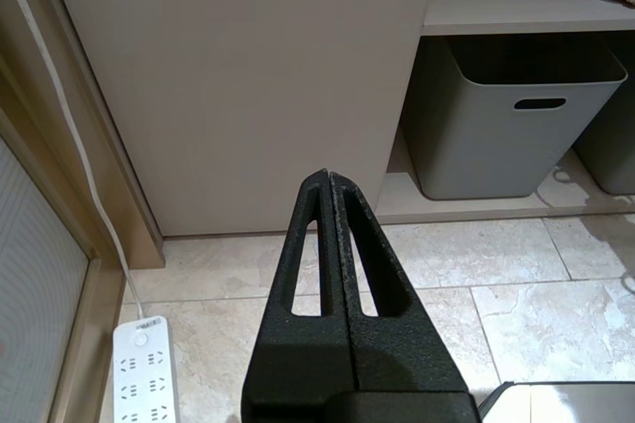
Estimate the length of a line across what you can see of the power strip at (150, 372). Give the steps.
Physical size ~ 9.4 cm
Endpoints: (114, 373), (173, 372)
Size in the image = sqrt((173 - 114)**2 + (373 - 372)**2) = 59 px
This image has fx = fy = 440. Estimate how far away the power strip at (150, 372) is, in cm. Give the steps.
Depth = focal length * physical size / size in the image = 440 * 9.4 / 59 = 70.1 cm
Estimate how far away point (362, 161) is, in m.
0.700
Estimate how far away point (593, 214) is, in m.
0.889
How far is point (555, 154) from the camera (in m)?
0.762
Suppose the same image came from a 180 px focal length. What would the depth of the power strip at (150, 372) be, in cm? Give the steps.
Depth = focal length * physical size / size in the image = 180 * 9.4 / 59 = 28.7 cm
